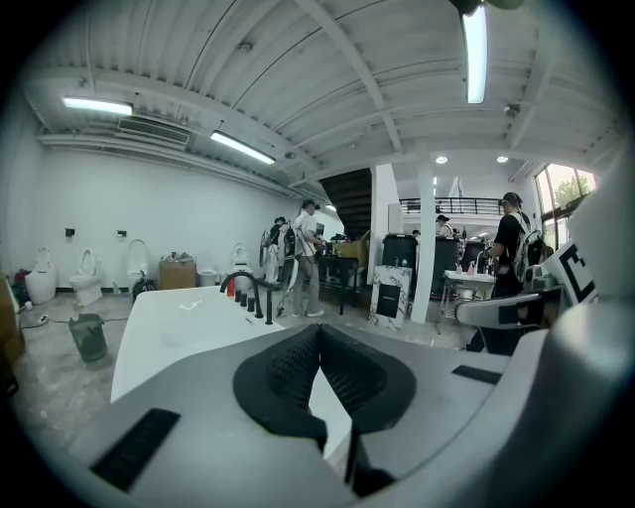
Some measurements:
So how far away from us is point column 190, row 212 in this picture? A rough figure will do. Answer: 116 inches
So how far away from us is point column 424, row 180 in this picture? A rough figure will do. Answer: 99 inches
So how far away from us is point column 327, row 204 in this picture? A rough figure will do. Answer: 246 inches
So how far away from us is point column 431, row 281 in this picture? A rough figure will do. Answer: 93 inches
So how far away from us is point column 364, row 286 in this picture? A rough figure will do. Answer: 133 inches
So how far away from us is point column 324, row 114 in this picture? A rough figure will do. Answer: 88 inches
